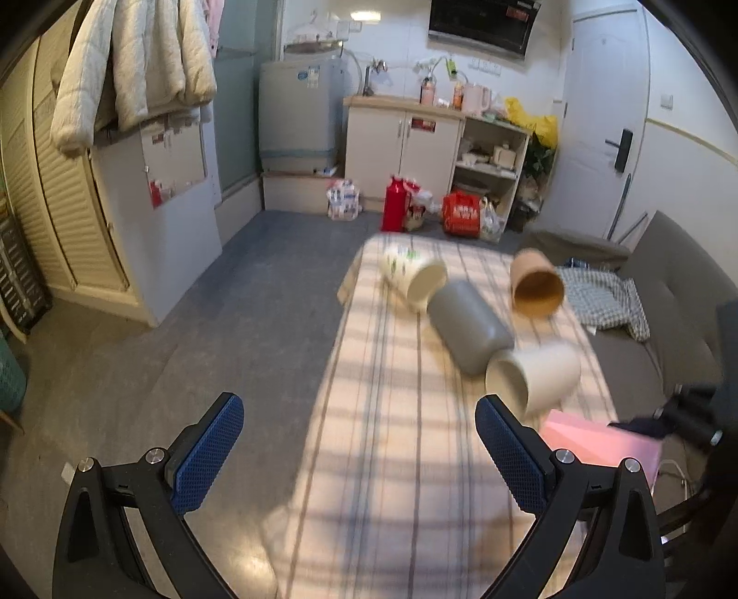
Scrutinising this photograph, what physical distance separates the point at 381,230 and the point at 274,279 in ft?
2.499

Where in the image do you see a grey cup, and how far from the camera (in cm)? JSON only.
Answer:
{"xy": [468, 327], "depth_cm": 28.2}

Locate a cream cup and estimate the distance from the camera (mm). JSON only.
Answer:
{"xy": [535, 376], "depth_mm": 224}

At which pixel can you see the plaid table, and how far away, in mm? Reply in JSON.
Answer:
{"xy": [397, 415], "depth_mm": 266}

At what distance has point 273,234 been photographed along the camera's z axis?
1.584 m

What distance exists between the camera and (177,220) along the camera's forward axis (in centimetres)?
99.0

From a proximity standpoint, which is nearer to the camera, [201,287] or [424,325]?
[424,325]

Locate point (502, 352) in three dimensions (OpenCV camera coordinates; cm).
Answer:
(14.6, 3.7, 26.2)

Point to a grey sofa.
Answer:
[669,295]

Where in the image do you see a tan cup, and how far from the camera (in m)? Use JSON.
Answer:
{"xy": [538, 284], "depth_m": 0.419}

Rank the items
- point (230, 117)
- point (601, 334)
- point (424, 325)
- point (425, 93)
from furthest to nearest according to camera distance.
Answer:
1. point (425, 93)
2. point (230, 117)
3. point (601, 334)
4. point (424, 325)

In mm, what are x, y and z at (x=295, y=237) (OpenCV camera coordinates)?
(-365, -447, 1563)

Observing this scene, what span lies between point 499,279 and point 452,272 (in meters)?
0.091

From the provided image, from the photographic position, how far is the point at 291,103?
1.327m

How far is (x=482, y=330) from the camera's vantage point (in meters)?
0.274

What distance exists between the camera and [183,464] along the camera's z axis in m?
0.061

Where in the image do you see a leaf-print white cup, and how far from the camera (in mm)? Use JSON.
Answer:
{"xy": [413, 277], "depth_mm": 342}

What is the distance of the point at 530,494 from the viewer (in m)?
0.059

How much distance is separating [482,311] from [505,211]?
1.929 m

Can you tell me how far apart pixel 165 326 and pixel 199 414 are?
47.7 cm

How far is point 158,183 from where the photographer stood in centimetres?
80.7

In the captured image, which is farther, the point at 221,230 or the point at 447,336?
the point at 221,230

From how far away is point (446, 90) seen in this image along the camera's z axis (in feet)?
4.862
